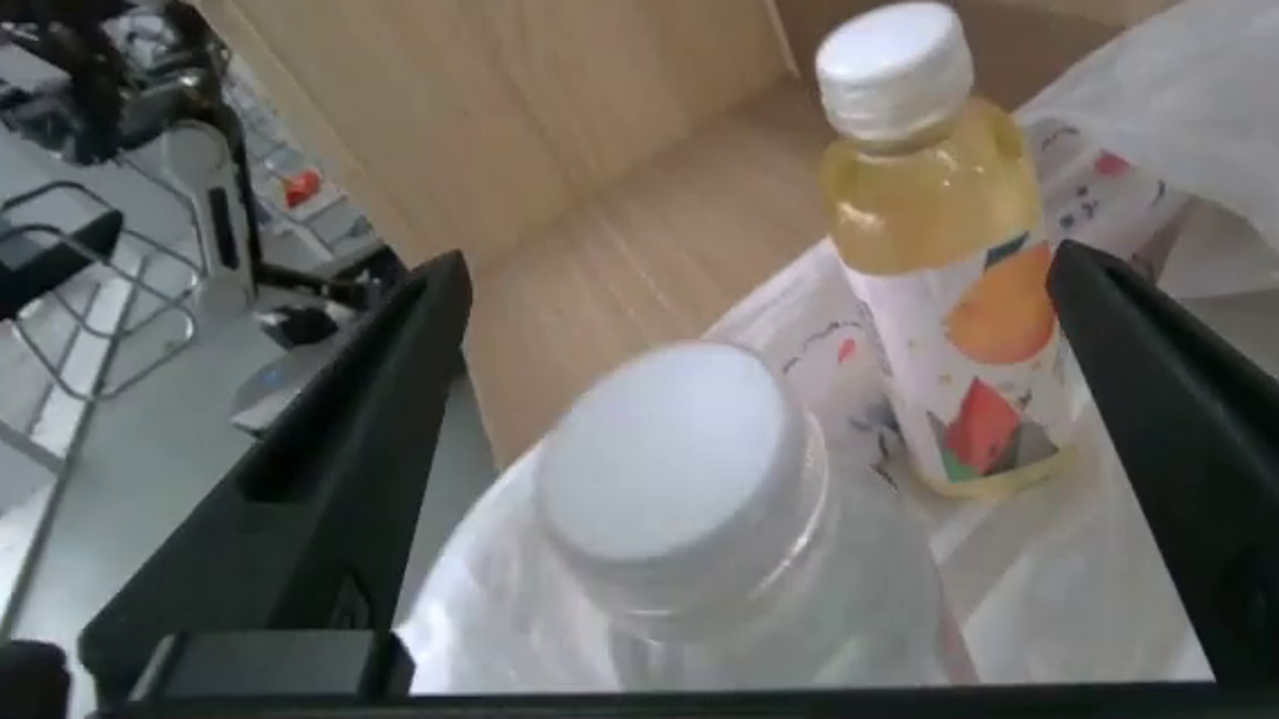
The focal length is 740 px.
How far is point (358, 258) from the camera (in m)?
1.927
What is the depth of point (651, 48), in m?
0.567
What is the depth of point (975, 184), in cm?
20.4
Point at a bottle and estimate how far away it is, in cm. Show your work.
Location: (932, 191)
Edges: (848, 270), (1043, 229)
Apparent span = √((1043 − 848)² + (270 − 229)²) = 199 px
Physical span ≈ 5.7 cm
Distance = focal length × physical span / apparent span = 740 × 5.7 / 199 = 21.2 cm
